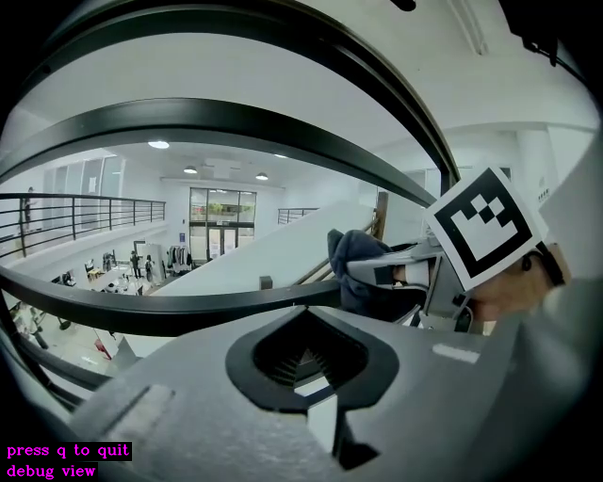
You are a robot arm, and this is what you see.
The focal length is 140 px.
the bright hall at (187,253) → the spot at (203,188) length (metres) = 3.31
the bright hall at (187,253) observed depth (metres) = 5.86
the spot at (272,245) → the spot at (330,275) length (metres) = 1.01
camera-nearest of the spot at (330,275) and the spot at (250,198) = spot at (330,275)
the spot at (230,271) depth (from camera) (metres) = 1.50
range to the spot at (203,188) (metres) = 6.02
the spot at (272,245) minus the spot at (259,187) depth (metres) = -5.49
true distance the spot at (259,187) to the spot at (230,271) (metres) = 6.66
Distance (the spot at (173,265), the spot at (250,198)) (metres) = 5.21
